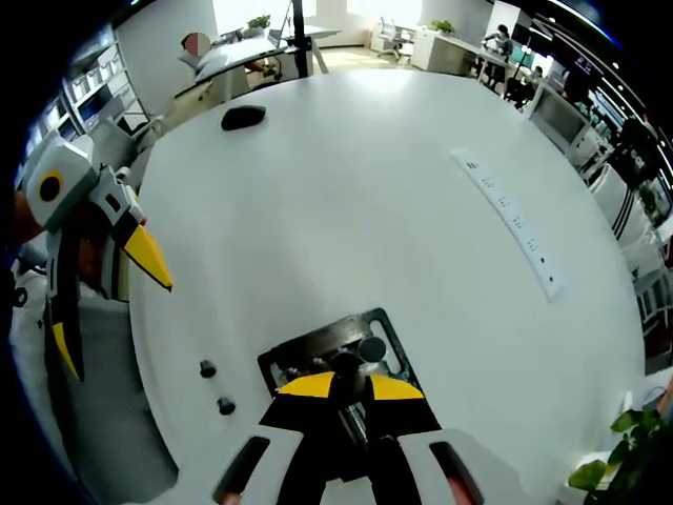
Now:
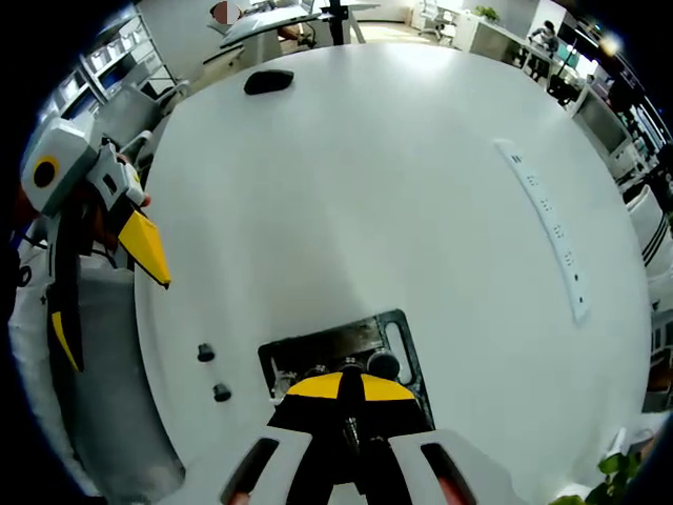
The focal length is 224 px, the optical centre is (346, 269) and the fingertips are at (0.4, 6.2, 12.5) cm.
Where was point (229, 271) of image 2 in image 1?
[221, 291]
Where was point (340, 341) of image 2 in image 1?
[330, 334]
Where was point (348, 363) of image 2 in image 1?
[341, 351]
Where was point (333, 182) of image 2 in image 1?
[308, 204]
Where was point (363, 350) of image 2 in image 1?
[352, 341]
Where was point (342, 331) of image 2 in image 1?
[331, 327]
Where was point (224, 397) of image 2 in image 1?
[229, 409]
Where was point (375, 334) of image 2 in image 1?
[361, 325]
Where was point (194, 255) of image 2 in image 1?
[185, 278]
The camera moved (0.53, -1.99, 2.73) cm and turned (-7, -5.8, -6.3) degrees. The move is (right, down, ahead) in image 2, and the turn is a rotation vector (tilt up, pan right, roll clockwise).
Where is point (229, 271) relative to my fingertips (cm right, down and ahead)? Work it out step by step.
Match in image 1: (221, 291)
Lens distortion: too large to triangulate
Estimated depth: about 20.9 cm
Right of the camera: about -12.1 cm
Down from the camera: about 0.3 cm
From the fingertips = (right, down, depth) - fingertips = (-12.1, 0.3, 20.9) - (0.4, 6.2, 12.5) = (-12.5, -5.9, 8.4) cm
Between the fingers? no
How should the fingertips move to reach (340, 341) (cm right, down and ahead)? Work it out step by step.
Match in image 1: (330, 334)
Lens distortion: small
Corrected for the turn = (330, 334) rotated by (7, 5.8, 6.3) degrees = (347, 304)
Disparity in y = 304 - 341 = -37 px
Pixels from centre = 304 - 269 = 35 px
Depth = (focal length * move down - pixels from centre * move ahead) / disparity = (224 * (-1.99) - 35 * 2.73) / (-37) = (-445.76 - 95.55) / (-37) = -541.31 / (-37) = 14.6 cm
Right of the camera: about -0.5 cm
Down from the camera: about 4.9 cm
From the fingertips = (right, down, depth) - fingertips = (-0.5, 4.9, 14.6) - (0.4, 6.2, 12.5) = (-0.9, -1.3, 2.1) cm
Between the fingers? no
